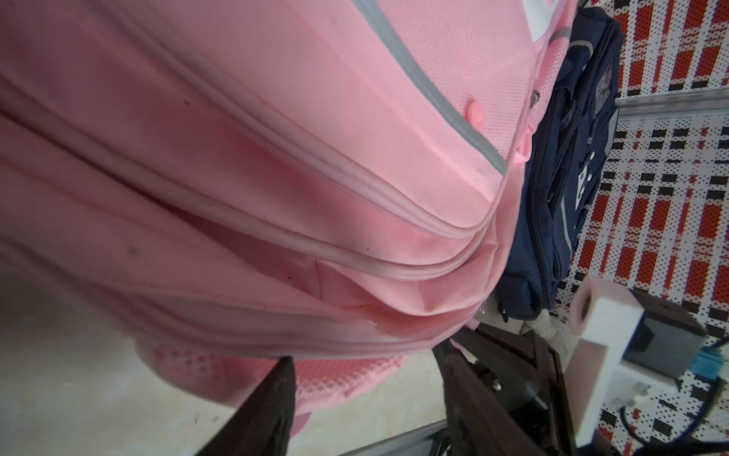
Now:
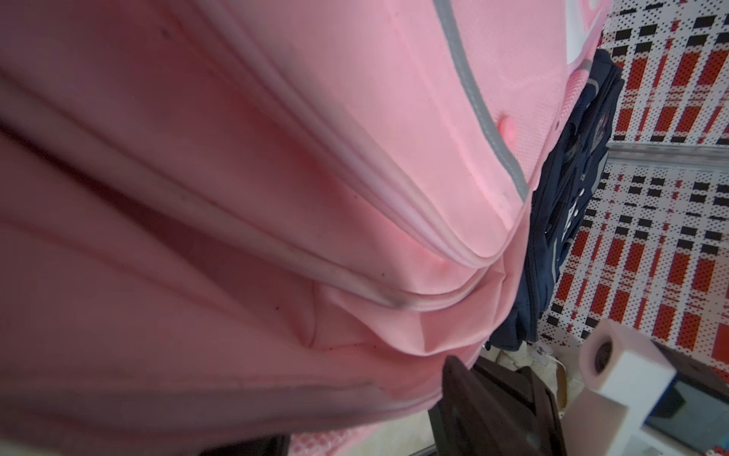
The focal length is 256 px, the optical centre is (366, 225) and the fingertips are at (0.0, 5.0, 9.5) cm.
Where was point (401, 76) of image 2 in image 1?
[352, 91]
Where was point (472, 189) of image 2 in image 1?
[443, 170]
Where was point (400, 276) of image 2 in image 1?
[384, 249]
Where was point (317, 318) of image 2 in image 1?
[322, 284]
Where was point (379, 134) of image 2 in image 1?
[336, 142]
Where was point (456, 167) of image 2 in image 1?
[419, 153]
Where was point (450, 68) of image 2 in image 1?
[401, 76]
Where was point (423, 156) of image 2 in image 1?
[384, 149]
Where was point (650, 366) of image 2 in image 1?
[622, 308]
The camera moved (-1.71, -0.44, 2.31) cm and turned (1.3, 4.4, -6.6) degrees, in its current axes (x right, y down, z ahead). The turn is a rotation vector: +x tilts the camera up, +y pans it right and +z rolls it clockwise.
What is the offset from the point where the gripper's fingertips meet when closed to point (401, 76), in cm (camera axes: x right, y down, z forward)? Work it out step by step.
Same point in image 1: (352, 91)
Lens distortion: small
Corrected for the turn = (352, 91) rotated by (-1.3, -4.4, 6.6) degrees = (348, 96)
Disparity in x = 348 - 401 = -53 px
Pixels from centre = 348 - 366 = -18 px
Depth = (focal length * move right - pixels from centre * move ahead) / disparity = (256 * (-1.71) - (-18) * 2.31) / (-53) = (-437.76 - (-41.58)) / (-53) = -396.18 / (-53) = 7.5 cm
Right of the camera: about 1.0 cm
Down from the camera: about -4.1 cm
Offset = (right, down, depth) - fingertips = (1.0, -4.1, 7.5) - (0.0, 5.0, 9.5) = (1.0, -9.1, -2.0) cm
Is that point where the fingertips would close? no
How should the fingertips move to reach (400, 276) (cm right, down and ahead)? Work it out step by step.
Same point in image 1: (384, 249)
Lens distortion: small
Corrected for the turn = (384, 249) rotated by (-1.3, -4.4, 6.6) degrees = (361, 256)
Disparity in x = 361 - 400 = -39 px
Pixels from centre = 361 - 366 = -5 px
Depth = (focal length * move right - pixels from centre * move ahead) / disparity = (256 * (-1.71) - (-5) * 2.31) / (-39) = (-437.76 - (-11.55)) / (-39) = -426.21 / (-39) = 10.9 cm
Right of the camera: about 1.5 cm
Down from the camera: about 2.0 cm
Offset = (right, down, depth) - fingertips = (1.5, 2.0, 10.9) - (0.0, 5.0, 9.5) = (1.5, -3.0, 1.4) cm
Is that point where the fingertips would close? no
